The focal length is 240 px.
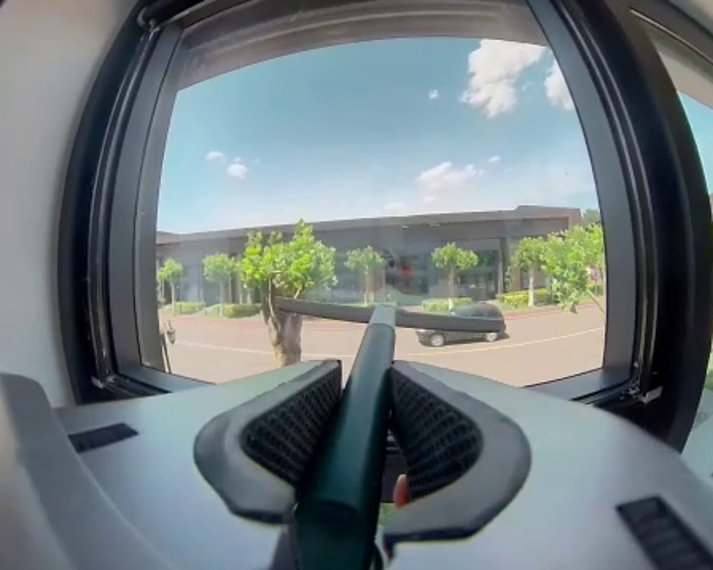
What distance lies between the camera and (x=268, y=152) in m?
0.331

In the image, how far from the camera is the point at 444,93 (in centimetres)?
27.5

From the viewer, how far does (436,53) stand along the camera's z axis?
0.871ft

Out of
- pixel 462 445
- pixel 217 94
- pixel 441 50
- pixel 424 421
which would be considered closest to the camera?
pixel 462 445

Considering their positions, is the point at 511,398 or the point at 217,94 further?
the point at 217,94

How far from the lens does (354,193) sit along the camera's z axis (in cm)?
31.9

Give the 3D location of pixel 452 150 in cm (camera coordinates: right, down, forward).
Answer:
(13.6, -18.5, 28.7)

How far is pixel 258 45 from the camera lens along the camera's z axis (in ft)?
1.017

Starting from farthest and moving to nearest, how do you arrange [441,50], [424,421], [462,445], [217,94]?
[217,94] > [441,50] > [424,421] > [462,445]

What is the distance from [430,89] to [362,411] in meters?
0.402

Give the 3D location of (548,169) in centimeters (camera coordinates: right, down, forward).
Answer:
(28.5, -16.0, 26.7)

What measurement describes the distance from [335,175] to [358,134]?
0.236 ft

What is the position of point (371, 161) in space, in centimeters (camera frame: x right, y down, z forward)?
(2.1, -17.3, 30.8)

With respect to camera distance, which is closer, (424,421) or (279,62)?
(424,421)

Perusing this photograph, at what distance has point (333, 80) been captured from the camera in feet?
0.983

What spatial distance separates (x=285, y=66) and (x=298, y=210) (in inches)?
10.82

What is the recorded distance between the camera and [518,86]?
0.824 ft

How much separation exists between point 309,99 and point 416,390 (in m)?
0.411

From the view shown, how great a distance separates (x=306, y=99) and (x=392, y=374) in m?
0.403

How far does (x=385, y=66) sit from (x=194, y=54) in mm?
448

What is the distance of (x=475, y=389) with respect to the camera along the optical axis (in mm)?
79

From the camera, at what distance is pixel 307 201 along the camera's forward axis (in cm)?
33.2
